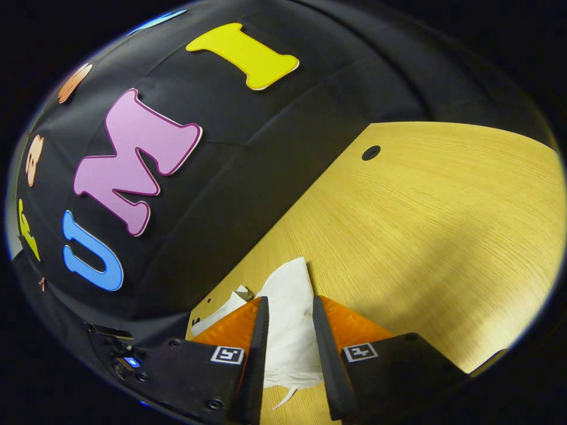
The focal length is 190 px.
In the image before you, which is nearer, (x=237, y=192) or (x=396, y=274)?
(x=396, y=274)

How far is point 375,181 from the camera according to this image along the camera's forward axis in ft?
1.077

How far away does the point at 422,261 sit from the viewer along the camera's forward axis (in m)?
0.165

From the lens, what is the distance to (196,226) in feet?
1.530

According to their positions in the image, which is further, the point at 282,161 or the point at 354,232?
the point at 282,161

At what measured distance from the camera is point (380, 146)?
1.289 ft

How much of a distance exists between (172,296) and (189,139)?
0.600m

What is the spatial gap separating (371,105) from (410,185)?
405 mm

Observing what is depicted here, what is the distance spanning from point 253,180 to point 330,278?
1.058 ft

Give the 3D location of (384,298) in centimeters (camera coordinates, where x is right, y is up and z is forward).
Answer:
(11.5, -11.0, 17.1)

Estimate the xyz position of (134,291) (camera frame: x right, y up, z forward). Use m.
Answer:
(-0.556, -0.329, 0.483)

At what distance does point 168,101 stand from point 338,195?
458 millimetres

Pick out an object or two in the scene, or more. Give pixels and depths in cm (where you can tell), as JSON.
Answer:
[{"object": "table", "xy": [434, 236], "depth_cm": 16.8}, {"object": "trousers", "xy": [290, 330]}]

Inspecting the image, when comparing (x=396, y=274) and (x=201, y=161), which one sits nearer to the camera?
(x=396, y=274)

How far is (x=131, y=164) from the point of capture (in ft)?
1.069

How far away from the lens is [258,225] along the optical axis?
0.535 m

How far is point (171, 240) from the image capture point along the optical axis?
0.455 metres

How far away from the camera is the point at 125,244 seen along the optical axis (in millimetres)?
402
